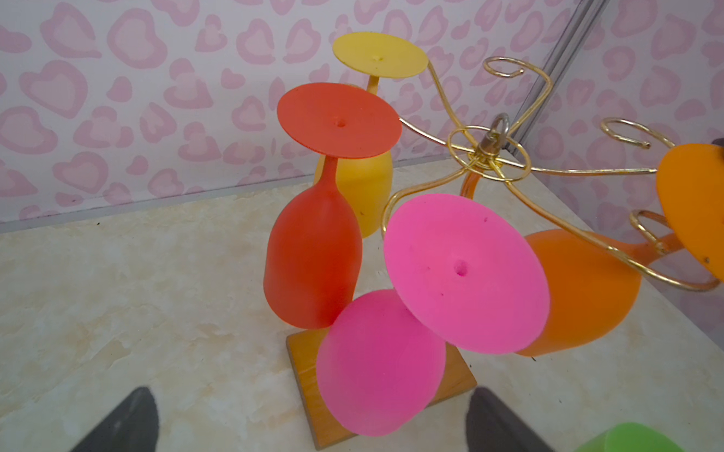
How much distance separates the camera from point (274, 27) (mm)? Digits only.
499
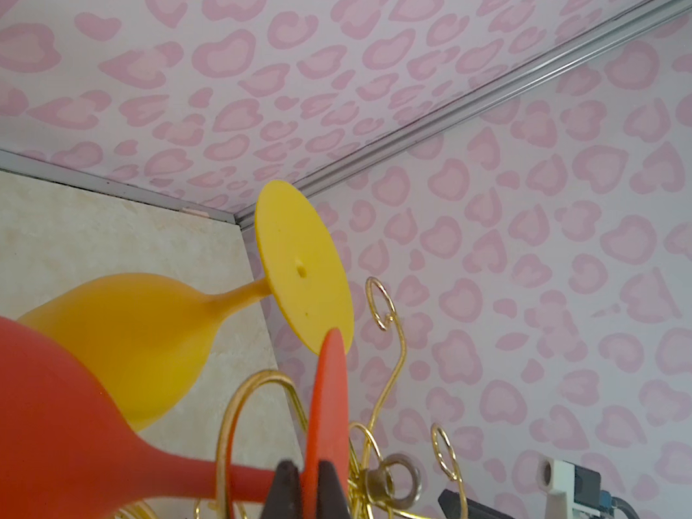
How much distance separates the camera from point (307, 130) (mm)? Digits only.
678
